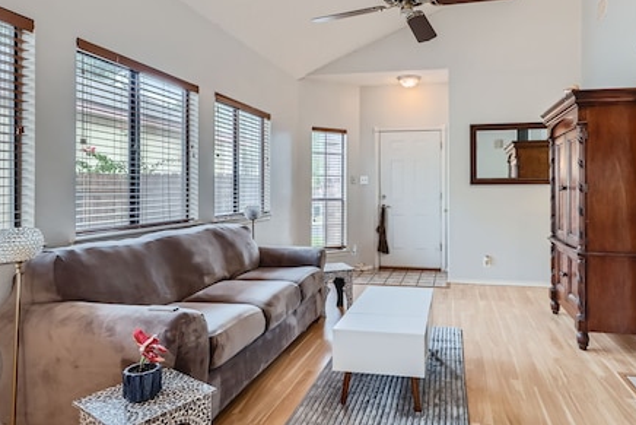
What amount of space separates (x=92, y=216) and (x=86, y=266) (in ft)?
1.69

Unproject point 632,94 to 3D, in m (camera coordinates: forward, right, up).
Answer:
(2.68, 2.17, 0.81)

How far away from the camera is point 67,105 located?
8.27 feet

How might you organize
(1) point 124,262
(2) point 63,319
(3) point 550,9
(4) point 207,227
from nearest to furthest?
(2) point 63,319 < (1) point 124,262 < (4) point 207,227 < (3) point 550,9

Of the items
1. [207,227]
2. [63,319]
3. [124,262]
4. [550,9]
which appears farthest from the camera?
[550,9]

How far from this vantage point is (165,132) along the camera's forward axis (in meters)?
3.41

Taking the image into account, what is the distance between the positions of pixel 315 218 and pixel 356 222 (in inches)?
24.3

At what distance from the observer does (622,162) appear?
2.77 meters

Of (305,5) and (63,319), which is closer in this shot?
(63,319)

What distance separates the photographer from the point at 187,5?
132 inches

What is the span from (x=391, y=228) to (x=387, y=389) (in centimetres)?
368

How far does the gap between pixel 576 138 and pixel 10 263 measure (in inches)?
137

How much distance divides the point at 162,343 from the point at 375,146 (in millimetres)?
4598

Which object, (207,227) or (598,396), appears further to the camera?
(207,227)

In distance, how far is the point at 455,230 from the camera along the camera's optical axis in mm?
4998

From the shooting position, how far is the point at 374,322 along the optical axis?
2.41m

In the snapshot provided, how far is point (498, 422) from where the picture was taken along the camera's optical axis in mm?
2143

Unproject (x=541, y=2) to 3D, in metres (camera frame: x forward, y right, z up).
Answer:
(4.43, 2.53, 2.37)

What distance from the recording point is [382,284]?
5265 millimetres

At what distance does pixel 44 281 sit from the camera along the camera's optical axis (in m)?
2.24

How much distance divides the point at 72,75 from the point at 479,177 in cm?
400

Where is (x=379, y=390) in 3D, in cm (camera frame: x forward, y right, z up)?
(256, 37, -102)

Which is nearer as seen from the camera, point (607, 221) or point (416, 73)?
point (607, 221)
